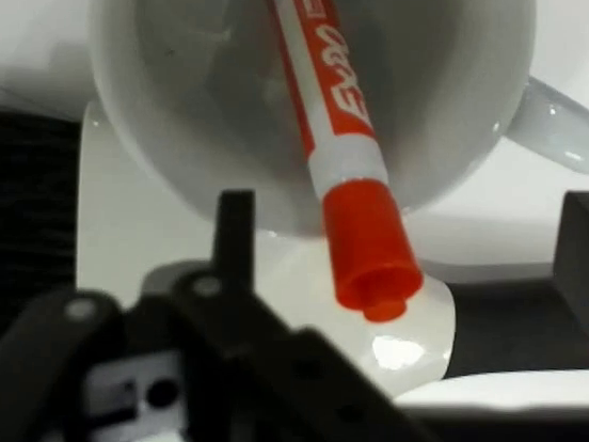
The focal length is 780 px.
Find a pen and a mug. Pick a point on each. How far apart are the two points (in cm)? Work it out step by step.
Pen: at (323, 70), depth: about 19.3 cm
Mug: at (502, 5), depth: about 17.6 cm
Offset across the image: about 4.1 cm
Depth offset = 19.3 - 17.6 = 1.7 cm
Straight-line distance = sqrt(offset across the image^2 + depth offset^2) = sqrt(4.1^2 + 1.7^2) = 4.4 cm
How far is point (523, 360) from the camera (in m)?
0.299
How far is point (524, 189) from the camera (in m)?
0.292
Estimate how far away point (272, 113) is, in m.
0.239
